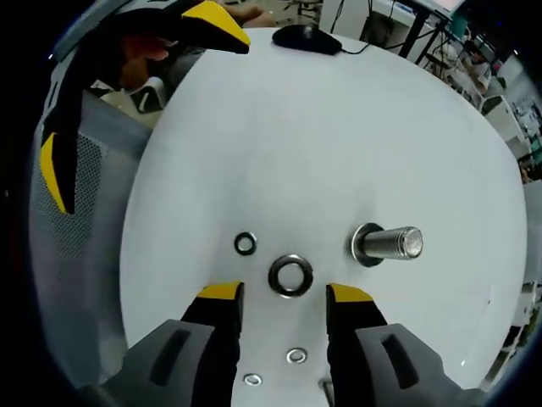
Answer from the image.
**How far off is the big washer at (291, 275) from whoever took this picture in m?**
0.137 meters

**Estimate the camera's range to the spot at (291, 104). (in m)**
0.171 meters

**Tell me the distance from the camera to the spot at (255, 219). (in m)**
0.147 meters

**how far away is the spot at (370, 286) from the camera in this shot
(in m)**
0.133 meters

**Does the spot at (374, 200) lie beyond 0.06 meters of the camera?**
yes

